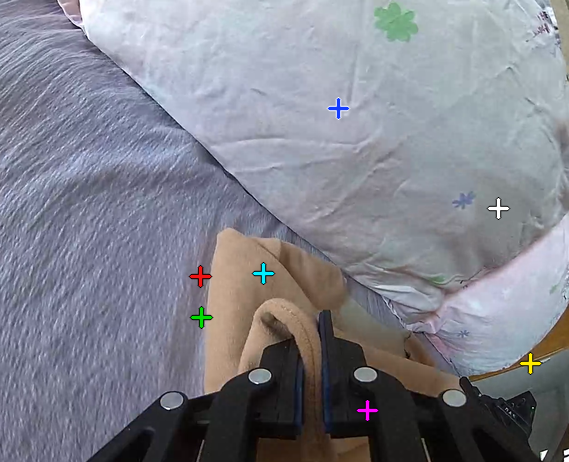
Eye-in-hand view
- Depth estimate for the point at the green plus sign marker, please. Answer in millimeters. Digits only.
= 130
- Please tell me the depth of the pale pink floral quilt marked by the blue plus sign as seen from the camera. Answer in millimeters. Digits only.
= 134
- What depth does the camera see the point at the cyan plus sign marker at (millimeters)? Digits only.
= 144
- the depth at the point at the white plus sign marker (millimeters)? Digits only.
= 186
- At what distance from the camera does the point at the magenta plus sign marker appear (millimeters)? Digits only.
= 63
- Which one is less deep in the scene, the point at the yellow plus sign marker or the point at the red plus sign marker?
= point at the red plus sign marker
